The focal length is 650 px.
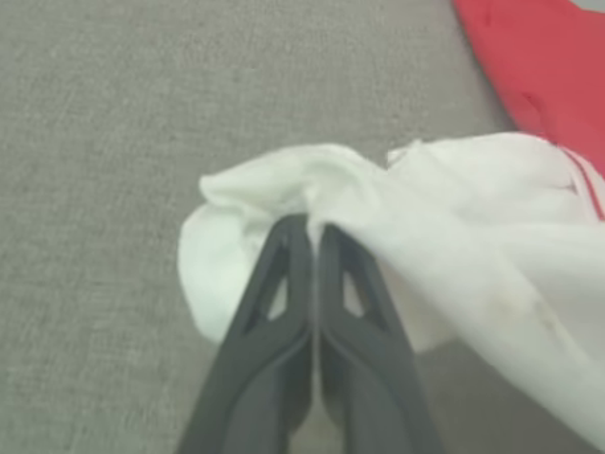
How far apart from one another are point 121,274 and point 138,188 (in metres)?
0.037

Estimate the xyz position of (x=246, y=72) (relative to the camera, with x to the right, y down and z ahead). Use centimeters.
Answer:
(-2.4, -6.8, 27.8)

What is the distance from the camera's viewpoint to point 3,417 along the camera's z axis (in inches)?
6.54

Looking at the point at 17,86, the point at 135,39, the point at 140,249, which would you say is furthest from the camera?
the point at 135,39

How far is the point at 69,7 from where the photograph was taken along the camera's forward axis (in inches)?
11.96

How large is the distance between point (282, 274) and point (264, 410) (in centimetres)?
2.5

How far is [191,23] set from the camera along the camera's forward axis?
0.305m

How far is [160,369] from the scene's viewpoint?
178 millimetres

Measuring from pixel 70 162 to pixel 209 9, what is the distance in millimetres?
129

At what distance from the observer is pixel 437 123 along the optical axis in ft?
0.884

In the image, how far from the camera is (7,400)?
169 millimetres

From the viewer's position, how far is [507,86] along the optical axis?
289mm

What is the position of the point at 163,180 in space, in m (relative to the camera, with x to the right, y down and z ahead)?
(-0.048, -0.017, 0.226)

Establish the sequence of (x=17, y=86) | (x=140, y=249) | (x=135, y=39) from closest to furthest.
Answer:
(x=140, y=249)
(x=17, y=86)
(x=135, y=39)

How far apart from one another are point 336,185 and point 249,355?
1.32 inches

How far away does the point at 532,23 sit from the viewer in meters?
0.373

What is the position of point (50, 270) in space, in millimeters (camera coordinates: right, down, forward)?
(-74, 12, 196)

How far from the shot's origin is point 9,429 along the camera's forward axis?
0.165 metres

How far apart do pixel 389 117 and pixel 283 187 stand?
17.4 cm

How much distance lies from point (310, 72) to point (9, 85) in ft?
0.400

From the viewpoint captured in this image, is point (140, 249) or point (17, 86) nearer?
point (140, 249)

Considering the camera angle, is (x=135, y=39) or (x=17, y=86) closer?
(x=17, y=86)
